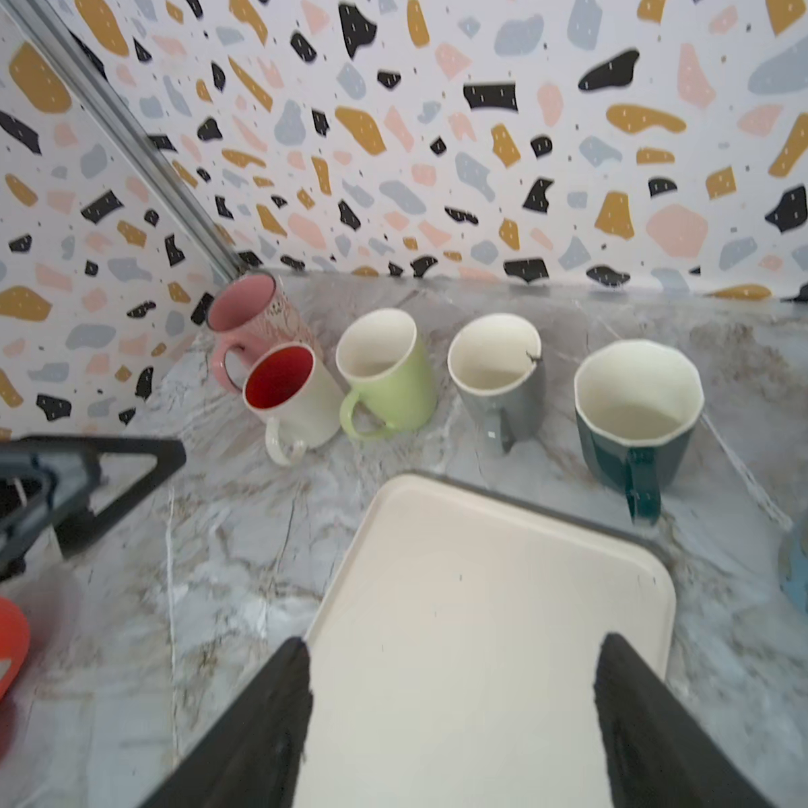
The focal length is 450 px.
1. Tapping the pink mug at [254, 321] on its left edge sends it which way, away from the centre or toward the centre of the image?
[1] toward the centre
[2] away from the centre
1
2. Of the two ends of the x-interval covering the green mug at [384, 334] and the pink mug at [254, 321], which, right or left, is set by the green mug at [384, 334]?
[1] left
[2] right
2
